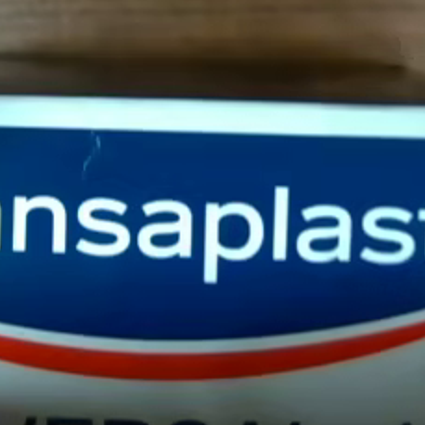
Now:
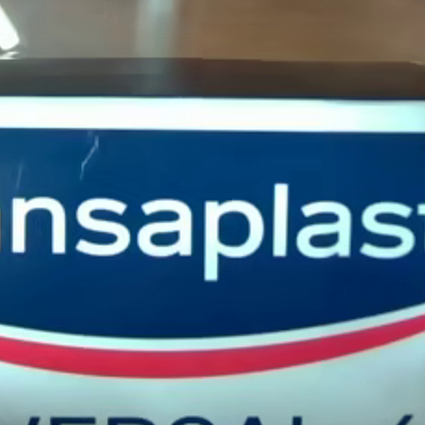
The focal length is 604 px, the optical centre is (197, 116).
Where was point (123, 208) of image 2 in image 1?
moved
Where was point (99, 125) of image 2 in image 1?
moved
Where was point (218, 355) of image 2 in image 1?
moved
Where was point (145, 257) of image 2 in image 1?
moved
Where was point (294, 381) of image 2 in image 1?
moved
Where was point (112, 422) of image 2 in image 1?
moved
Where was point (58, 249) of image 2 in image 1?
moved
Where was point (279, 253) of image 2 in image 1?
moved
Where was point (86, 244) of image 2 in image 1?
moved
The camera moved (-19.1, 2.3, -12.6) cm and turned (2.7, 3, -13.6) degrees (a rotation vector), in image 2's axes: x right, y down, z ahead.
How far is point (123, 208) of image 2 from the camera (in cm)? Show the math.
Match in image 1: it moved, so can't triangulate
Depth ≈ 6.4 cm
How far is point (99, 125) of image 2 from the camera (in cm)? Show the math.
Match in image 1: it moved, so can't triangulate
Depth ≈ 6.3 cm
